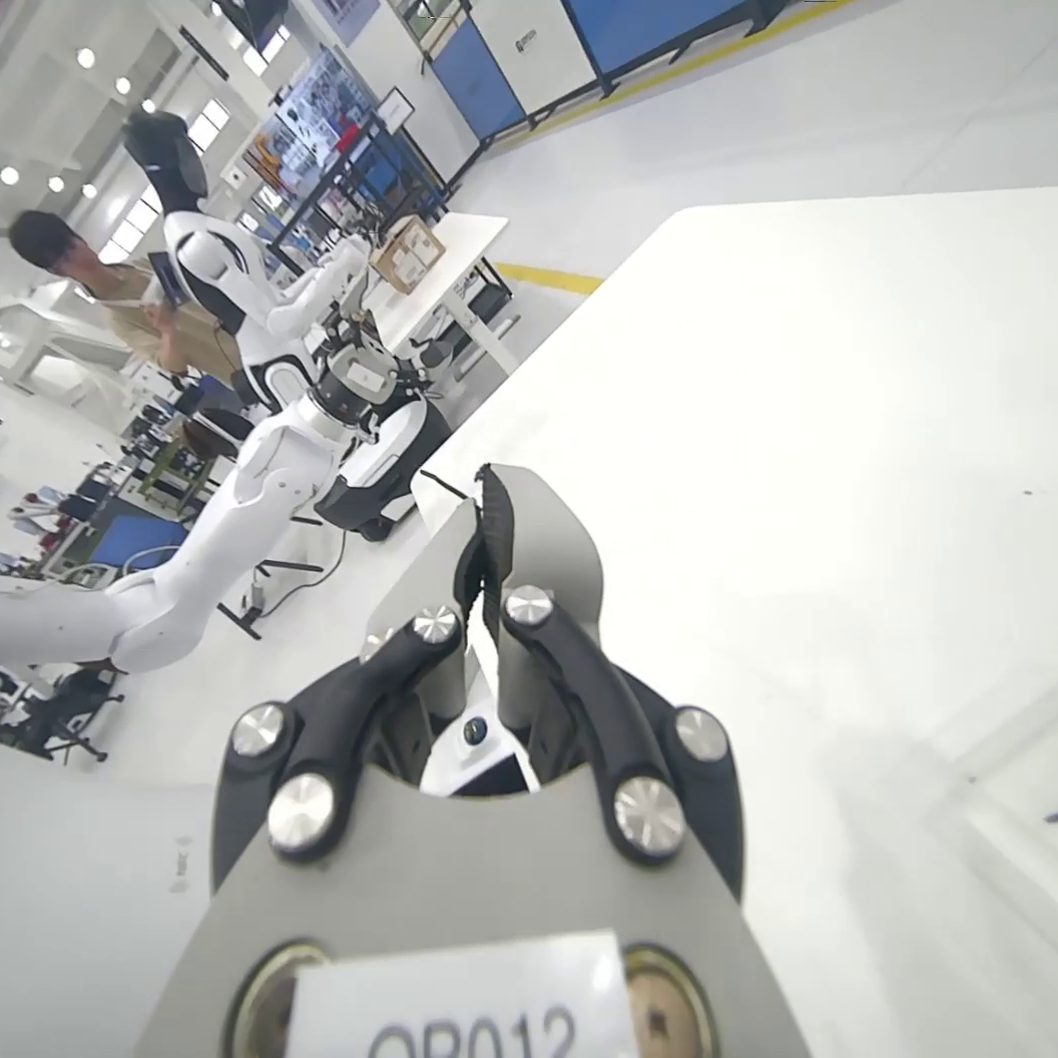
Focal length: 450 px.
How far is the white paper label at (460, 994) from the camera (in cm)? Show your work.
Actual span: about 3.4 cm
Endpoints: (295, 994), (626, 994)
Apparent span = 626 - 295 = 331 px
Distance = focal length * actual span / apparent span = 450 * 3.4 / 331 = 4.6 cm
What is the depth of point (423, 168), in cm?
448.2
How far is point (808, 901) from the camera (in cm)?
22.3
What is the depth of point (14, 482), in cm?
435.4
